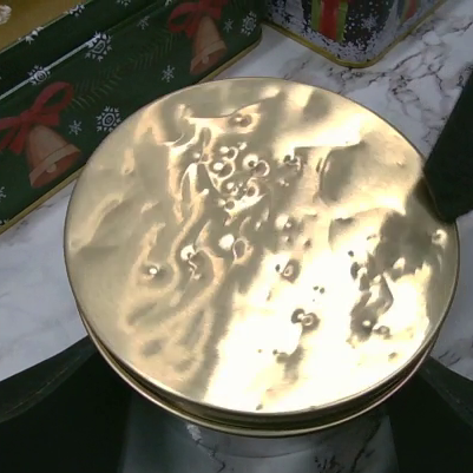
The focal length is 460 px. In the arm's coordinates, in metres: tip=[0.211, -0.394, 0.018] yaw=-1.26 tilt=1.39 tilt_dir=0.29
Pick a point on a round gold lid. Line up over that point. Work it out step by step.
Round gold lid: pixel (261, 236)
Where the gripper would land: (267, 347)
Gap right in the picture ≈ -0.002 m
Gap up in the picture ≈ -0.002 m
Picture right, in the arm's axes = (cos(yaw), sin(yaw)) = (cos(-1.26), sin(-1.26)) = (0.306, -0.952)
Picture up, in the arm's axes = (-sin(yaw), cos(yaw)) = (0.952, 0.306)
Move = gap right × picture right + gap up × picture up = -0.002 × (0.306, -0.952) + (-0.002) × (0.952, 0.306) = (-0.003, 0.001) m
New position = tip + move = (0.211, -0.394) + (-0.003, 0.001) = (0.208, -0.393) m
Distance to move = √((-0.003)² + 0.001²) = 0.003 m
Lined up before the move (within 0.02 m)? 0.003 < 0.02, so yes
